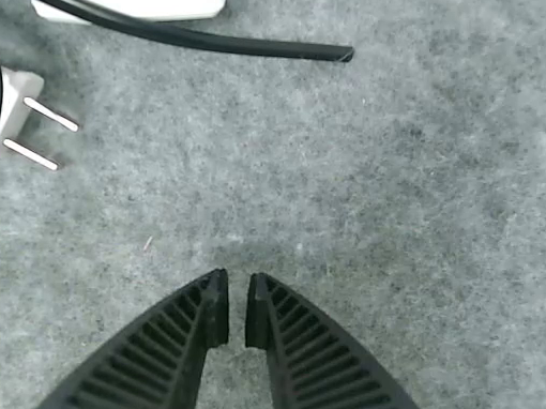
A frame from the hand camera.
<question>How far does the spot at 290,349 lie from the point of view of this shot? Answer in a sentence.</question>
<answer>The depth is 4.0 inches.</answer>
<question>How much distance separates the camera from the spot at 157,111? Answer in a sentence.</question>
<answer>The spot at 157,111 sits about 5.6 inches away.</answer>
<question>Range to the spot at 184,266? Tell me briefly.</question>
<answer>Around 5.4 inches.</answer>
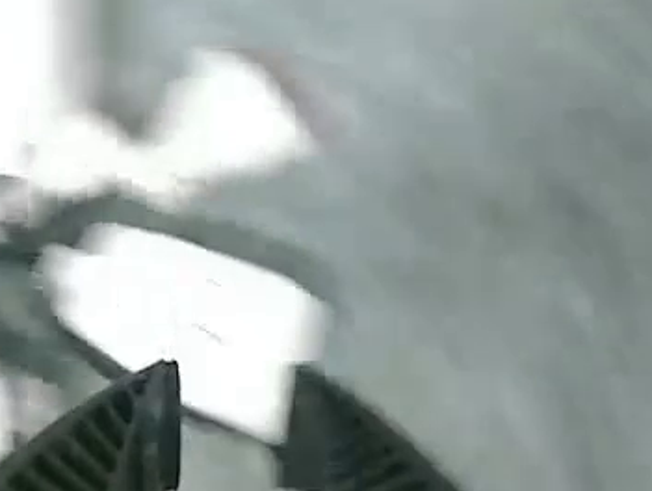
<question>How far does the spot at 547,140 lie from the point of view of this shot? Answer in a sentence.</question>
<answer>The depth is 8.6 inches.</answer>
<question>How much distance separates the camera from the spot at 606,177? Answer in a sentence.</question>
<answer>The spot at 606,177 sits about 8.8 inches away.</answer>
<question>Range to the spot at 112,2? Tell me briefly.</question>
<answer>Around 7.7 inches.</answer>
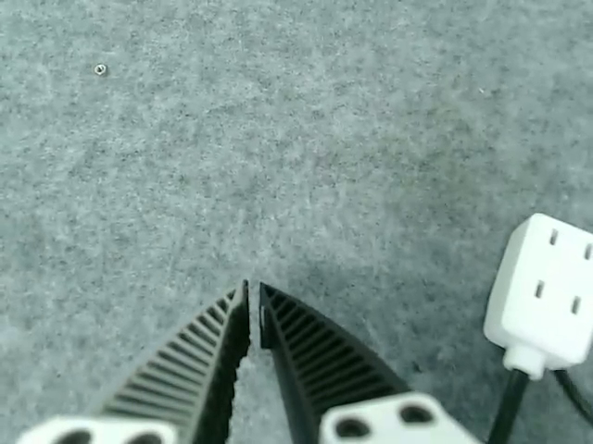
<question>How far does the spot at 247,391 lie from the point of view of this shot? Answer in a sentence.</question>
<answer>The depth is 6.0 inches.</answer>
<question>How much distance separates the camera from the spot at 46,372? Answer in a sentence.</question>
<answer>The spot at 46,372 sits about 6.1 inches away.</answer>
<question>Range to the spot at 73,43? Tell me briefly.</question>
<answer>Around 7.8 inches.</answer>
